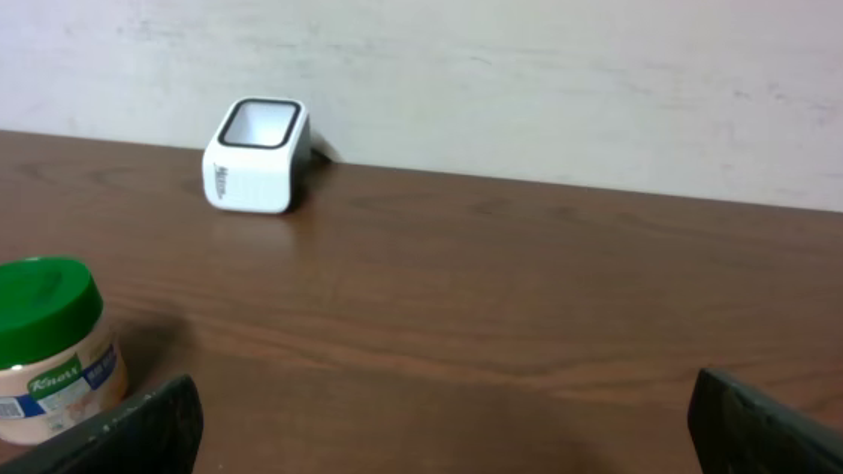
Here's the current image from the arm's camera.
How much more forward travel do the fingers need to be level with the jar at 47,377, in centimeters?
11.2 centimeters ahead.
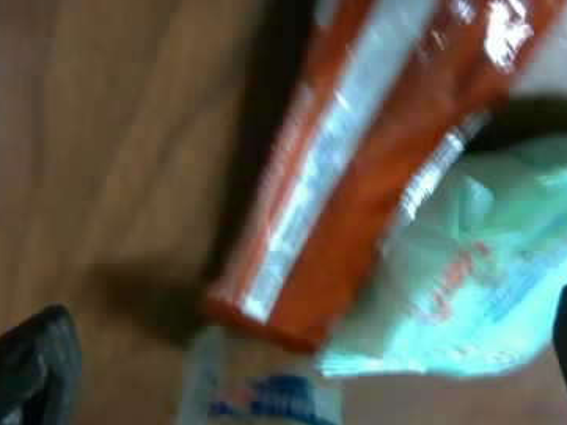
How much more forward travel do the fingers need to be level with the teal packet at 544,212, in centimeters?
3.8 centimeters ahead.
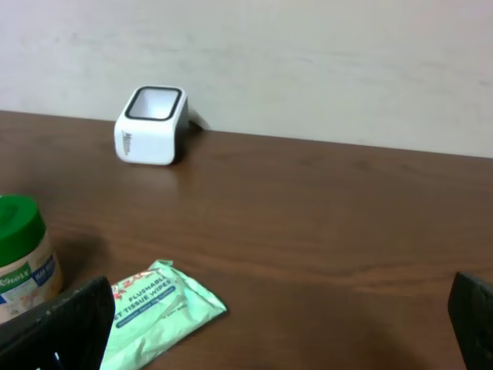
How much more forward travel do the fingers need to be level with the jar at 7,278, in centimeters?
11.2 centimeters ahead.
